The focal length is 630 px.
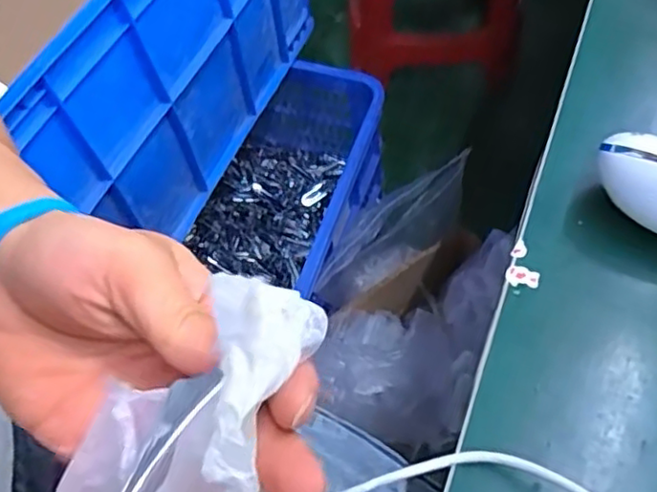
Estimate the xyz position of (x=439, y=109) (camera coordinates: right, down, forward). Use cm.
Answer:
(20.9, -25.9, 115.7)

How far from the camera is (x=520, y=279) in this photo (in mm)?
306

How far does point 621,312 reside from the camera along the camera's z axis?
29.1 centimetres

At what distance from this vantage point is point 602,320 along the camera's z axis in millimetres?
291

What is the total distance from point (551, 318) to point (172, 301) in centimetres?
17.3

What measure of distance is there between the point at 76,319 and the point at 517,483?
0.182m

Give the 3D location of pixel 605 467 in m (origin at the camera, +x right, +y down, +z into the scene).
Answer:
(0.112, 0.088, 0.264)

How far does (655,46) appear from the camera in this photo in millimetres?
406

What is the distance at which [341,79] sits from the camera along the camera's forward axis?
0.924 meters

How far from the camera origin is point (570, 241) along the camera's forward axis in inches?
12.42

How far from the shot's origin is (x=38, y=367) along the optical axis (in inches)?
9.46

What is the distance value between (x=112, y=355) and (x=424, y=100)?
1.012m

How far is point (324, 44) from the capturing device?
1366 mm

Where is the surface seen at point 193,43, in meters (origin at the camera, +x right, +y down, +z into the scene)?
(-0.147, -0.224, 0.675)

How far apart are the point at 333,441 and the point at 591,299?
0.162 meters

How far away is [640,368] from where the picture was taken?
27.9 centimetres

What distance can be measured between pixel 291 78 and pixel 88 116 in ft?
1.517
